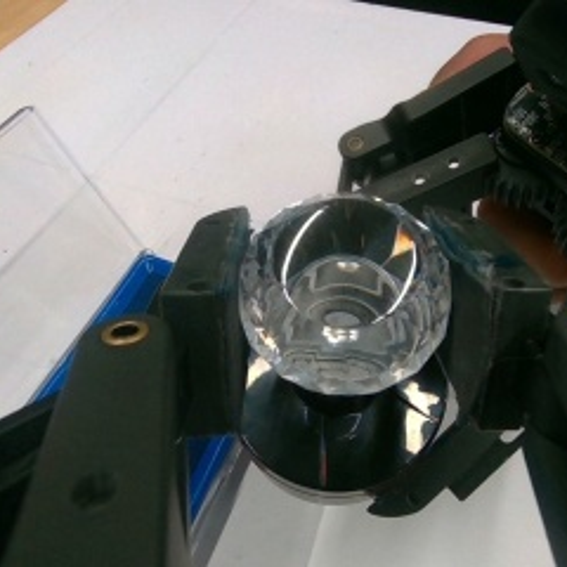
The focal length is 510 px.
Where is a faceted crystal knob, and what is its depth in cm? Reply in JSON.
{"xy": [346, 296], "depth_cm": 9.4}
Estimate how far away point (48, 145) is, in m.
0.21
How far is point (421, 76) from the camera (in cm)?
38.8
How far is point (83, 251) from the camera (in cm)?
25.8
